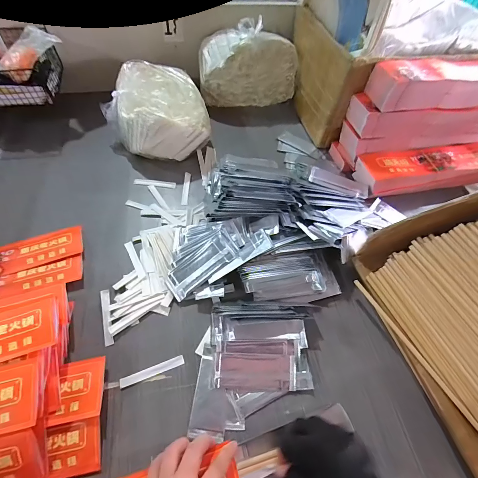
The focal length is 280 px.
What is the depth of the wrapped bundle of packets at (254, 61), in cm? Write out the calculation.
Edge pixels: (198, 61), (298, 61)
Actual size ≈ 26.3 cm
Size in pixels = 298 - 198 = 100 px
Distance from the camera = focal length * actual size / size in pixels = 280 * 26.3 / 100 = 73.6 cm
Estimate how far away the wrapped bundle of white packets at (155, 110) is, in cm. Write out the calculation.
Edge pixels: (101, 109), (207, 110)
Actual size ≈ 24.8 cm
Size in pixels = sqrt((207 - 101)^2 + (110 - 109)^2) = 106 px
Distance from the camera = focal length * actual size / size in pixels = 280 * 24.8 / 106 = 65.5 cm
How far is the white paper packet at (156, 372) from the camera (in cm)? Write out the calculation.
Edge pixels: (119, 385), (184, 359)
Actual size ≈ 10.3 cm
Size in pixels = sqrt((184 - 119)^2 + (385 - 359)^2) = 70 px
Distance from the camera = focal length * actual size / size in pixels = 280 * 10.3 / 70 = 41.2 cm
